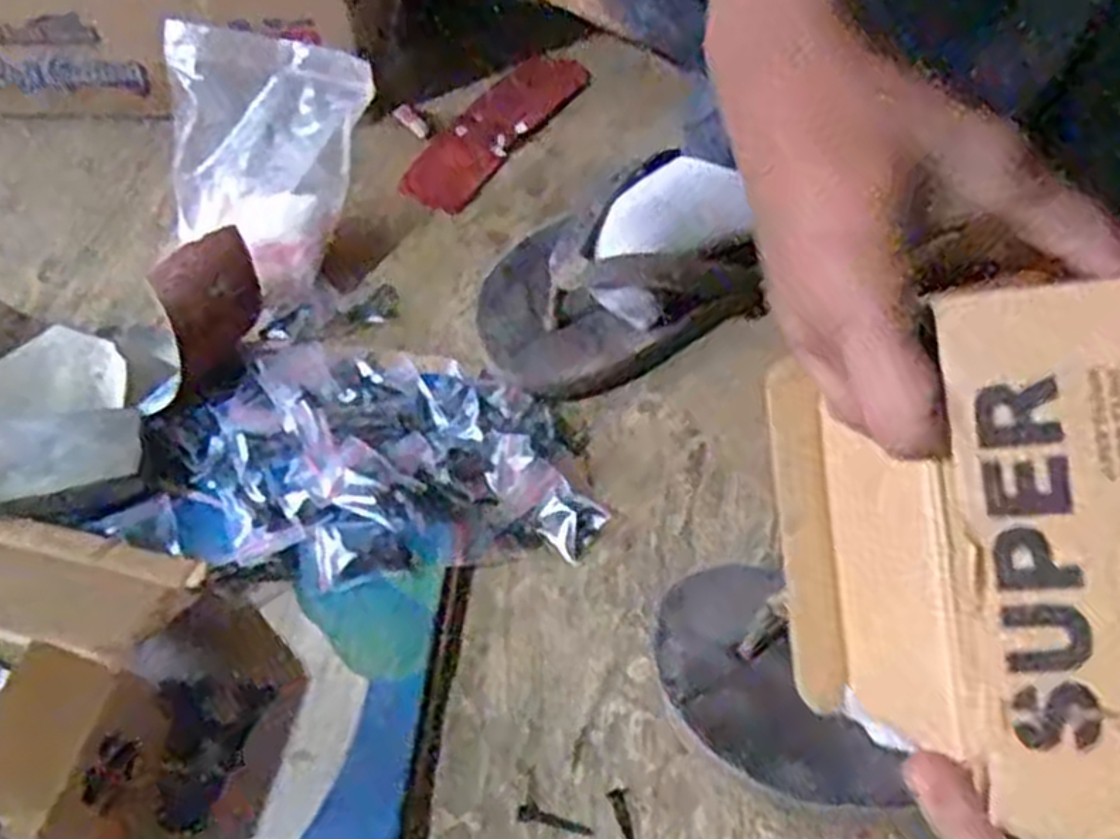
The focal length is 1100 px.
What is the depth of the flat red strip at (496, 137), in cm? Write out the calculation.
Endpoints: (418, 203), (564, 58)
Physical span ≈ 12.7 cm
Apparent span = √((564 - 418)² + (203 - 58)²) = 206 px
Depth = focal length × physical span / apparent span = 1100 × 12.7 / 206 = 67.8 cm
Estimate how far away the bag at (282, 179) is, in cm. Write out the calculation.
Endpoints: (269, 36), (269, 306)
Physical span ≈ 14.8 cm
Apparent span = 306 - 36 = 270 px
Depth = focal length × physical span / apparent span = 1100 × 14.8 / 270 = 60.3 cm
